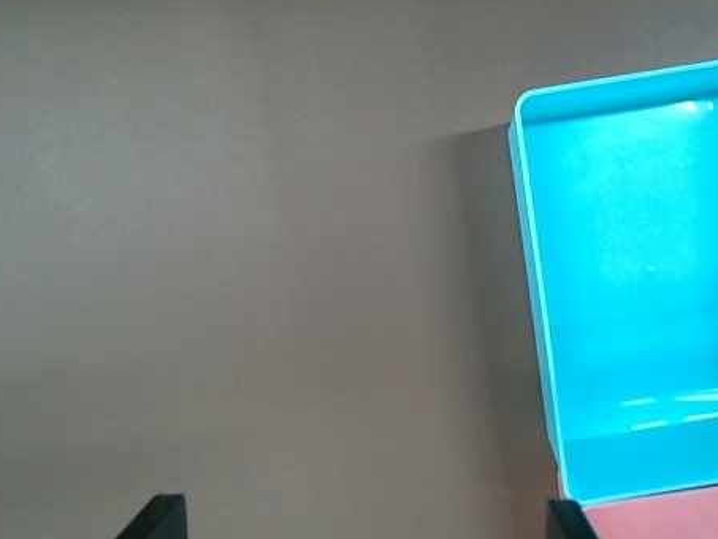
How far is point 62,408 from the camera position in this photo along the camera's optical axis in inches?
23.40

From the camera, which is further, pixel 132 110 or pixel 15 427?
pixel 15 427

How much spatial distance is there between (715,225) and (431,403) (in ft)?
0.990

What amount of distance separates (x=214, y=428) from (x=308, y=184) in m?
0.244

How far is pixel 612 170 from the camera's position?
1.723 feet

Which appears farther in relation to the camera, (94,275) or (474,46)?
(94,275)

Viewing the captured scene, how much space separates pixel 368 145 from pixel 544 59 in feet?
0.555

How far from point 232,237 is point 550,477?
0.370 meters

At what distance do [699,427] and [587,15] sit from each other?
38.0 cm

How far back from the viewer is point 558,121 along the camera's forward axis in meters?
0.524

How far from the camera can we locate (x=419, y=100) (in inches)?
21.10

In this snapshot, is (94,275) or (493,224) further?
(94,275)

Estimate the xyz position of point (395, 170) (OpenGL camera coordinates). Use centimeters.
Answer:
(3.3, 8.7, -54.4)

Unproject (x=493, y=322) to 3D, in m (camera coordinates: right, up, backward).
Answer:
(0.123, -0.048, -0.549)

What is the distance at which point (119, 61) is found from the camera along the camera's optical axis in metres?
0.557

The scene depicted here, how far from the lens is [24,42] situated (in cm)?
56.3

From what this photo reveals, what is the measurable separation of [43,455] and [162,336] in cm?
16.7

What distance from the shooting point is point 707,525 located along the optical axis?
0.548m

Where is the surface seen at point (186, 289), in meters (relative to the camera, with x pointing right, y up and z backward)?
(-0.156, -0.018, -0.572)

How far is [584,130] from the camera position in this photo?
52.4cm

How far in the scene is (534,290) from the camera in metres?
0.475
